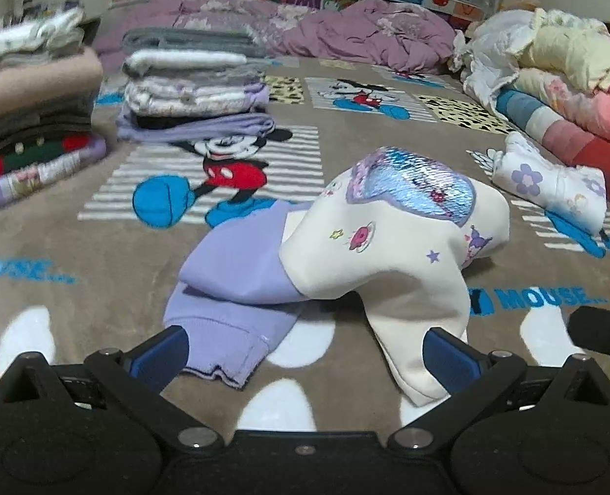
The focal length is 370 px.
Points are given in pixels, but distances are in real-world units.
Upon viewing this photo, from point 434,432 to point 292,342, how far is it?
8.83 inches

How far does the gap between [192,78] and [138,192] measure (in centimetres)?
23.6

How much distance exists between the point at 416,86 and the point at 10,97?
1132mm

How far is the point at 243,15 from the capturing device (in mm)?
1331

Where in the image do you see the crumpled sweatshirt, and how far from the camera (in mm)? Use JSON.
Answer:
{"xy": [372, 244], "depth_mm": 252}

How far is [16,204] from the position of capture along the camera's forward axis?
1.244 feet

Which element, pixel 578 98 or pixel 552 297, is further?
pixel 578 98

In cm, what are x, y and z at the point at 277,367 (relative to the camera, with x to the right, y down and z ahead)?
(-2.0, 8.8, 26.0)

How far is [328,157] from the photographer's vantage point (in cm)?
54.9

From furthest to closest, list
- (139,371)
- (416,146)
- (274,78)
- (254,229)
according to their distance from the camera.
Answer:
(274,78) → (416,146) → (254,229) → (139,371)

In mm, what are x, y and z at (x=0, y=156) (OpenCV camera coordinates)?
(-408, -122, 352)

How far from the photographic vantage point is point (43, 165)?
41.1 cm

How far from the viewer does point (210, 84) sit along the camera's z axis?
1.797ft

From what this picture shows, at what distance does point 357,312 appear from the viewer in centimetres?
30.8

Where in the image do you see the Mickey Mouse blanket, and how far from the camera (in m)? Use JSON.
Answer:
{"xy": [59, 234], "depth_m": 0.342}

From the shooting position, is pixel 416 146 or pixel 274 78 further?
pixel 274 78

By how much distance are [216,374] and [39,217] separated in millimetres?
313

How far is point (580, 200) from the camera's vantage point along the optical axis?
18.08 inches

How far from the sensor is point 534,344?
0.292 m
